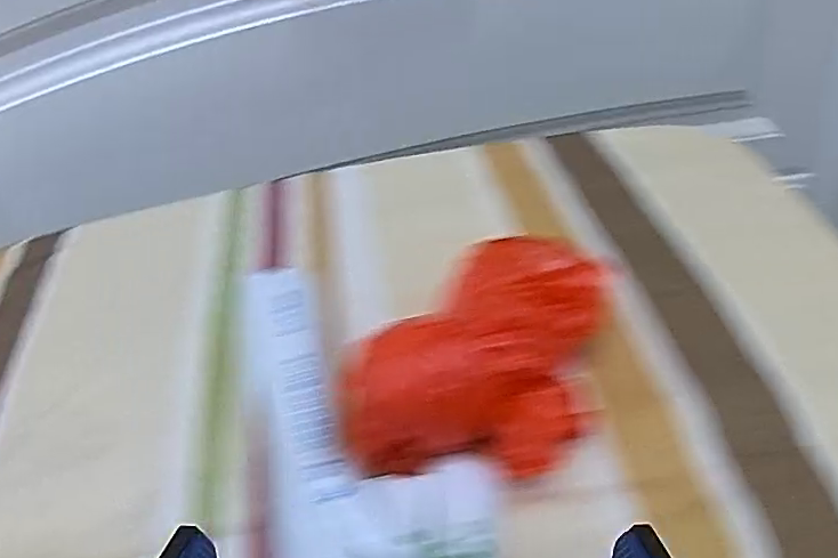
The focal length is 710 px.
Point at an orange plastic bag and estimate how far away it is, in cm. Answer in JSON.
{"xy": [461, 379], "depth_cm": 18.2}
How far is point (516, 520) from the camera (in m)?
0.191
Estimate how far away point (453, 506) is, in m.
0.185
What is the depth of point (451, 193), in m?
0.320
